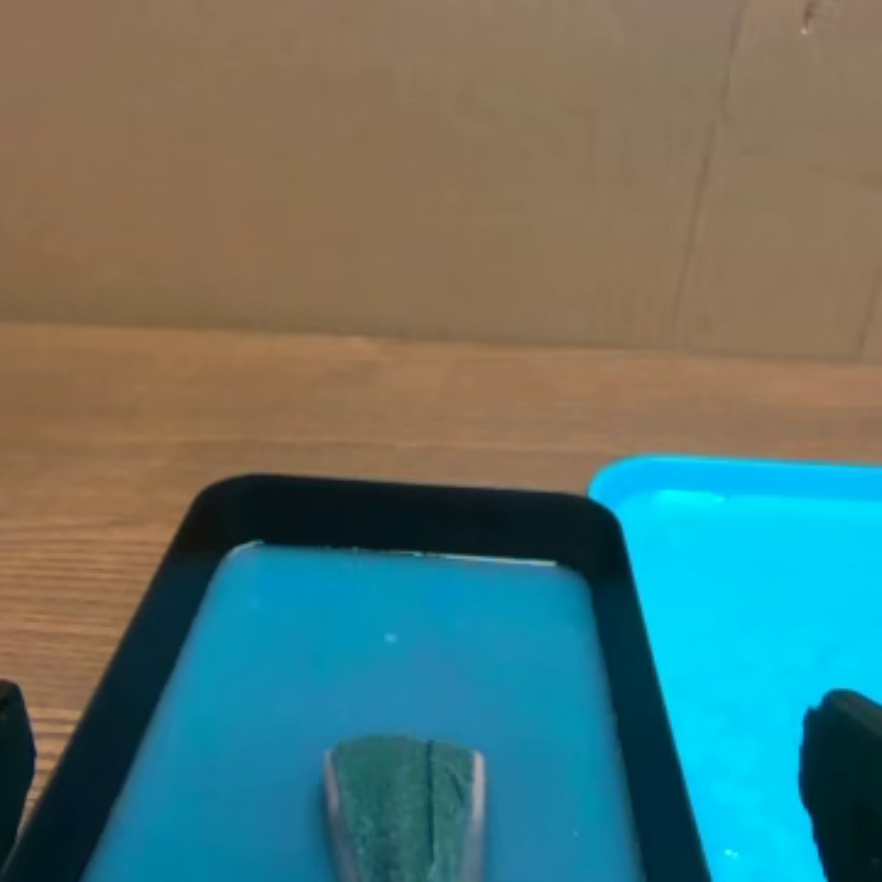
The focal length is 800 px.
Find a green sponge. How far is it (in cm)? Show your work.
Position in the image: (403, 782)
Edges: (329, 808), (481, 808)
Size in pixels = 481 - 329 = 152 px
Real size ≈ 4.7 cm
Depth = focal length · real size / size in pixels = 800 · 4.7 / 152 = 24.7 cm
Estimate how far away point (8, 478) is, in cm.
43.1
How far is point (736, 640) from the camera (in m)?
0.339
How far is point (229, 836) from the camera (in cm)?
25.1
